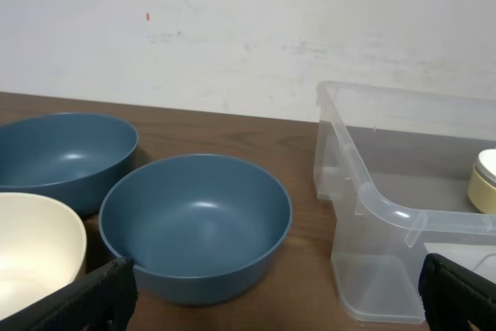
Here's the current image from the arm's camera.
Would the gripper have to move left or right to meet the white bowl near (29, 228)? left
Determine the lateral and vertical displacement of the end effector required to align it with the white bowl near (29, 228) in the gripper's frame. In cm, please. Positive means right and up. -21.0, -8.9
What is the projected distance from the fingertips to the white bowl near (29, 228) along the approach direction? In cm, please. 13.4
